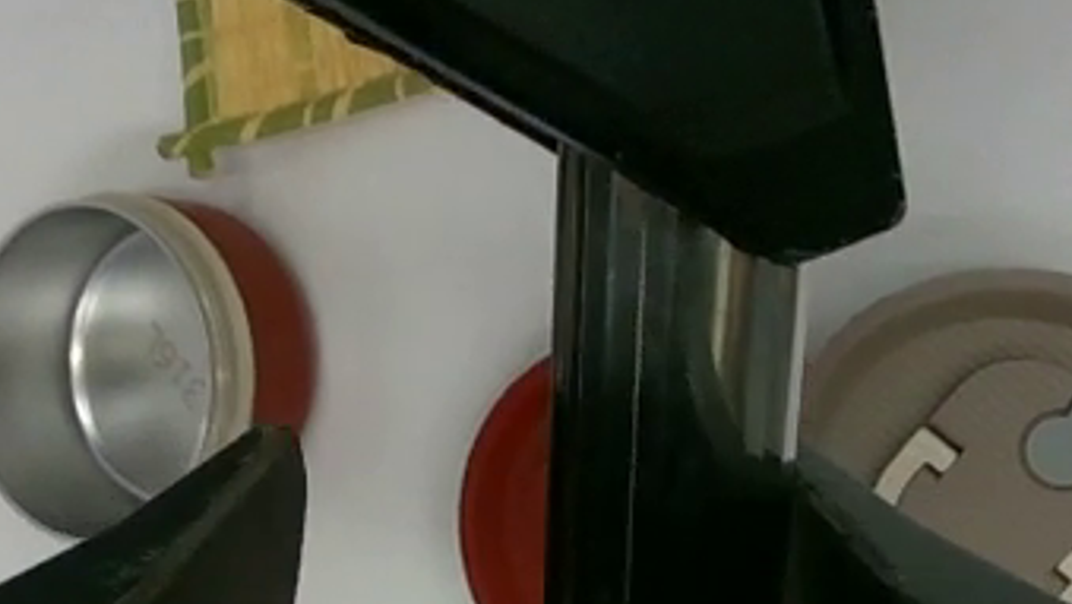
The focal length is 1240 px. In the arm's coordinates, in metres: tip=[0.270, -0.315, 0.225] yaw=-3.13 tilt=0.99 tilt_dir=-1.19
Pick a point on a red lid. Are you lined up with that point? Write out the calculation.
Red lid: at (504, 504)
Going straight down, the gripper lands at: (876, 393)
Gap right in the image ≈ -0.113 m
Gap up in the image ≈ -0.036 m
Image right, in the arm's axes = (cos(yaw), sin(yaw)) = (cos(-3.13), sin(-3.13)) = (-1.000, -0.012)
Image up, in the arm's axes = (-sin(yaw), cos(yaw)) = (0.012, -1.000)
Move = gap right × image right + gap up × image up = -0.113 × (-1.000, -0.012) + (-0.036) × (0.012, -1.000) = (0.113, 0.037) m
Target = tip + move = (0.270, -0.315) + (0.113, 0.037) = (0.383, -0.278) m
Distance to move = √(0.113² + 0.037²) = 0.119 m
Lined up (within 0.02 m)? 0.119 ≥ 0.02, so no
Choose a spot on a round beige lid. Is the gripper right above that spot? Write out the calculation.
Round beige lid: at (1022, 409)
Going straight down, the gripper lands at: (876, 393)
Gap right in the image ≈ 0.034 m
Gap up in the image ≈ -0.003 m
Image right, in the arm's axes = (cos(yaw), sin(yaw)) = (cos(-3.13), sin(-3.13)) = (-1.000, -0.012)
Image up, in the arm's axes = (-sin(yaw), cos(yaw)) = (0.012, -1.000)
Move = gap right × image right + gap up × image up = 0.034 × (-1.000, -0.012) + (-0.003) × (0.012, -1.000) = (-0.034, 0.003) m
Target = tip + move = (0.270, -0.315) + (-0.034, 0.003) = (0.236, -0.312) m
Distance to move = √((-0.034)² + 0.003²) = 0.034 m
Lined up (within 0.02 m)? 0.034 ≥ 0.02, so no
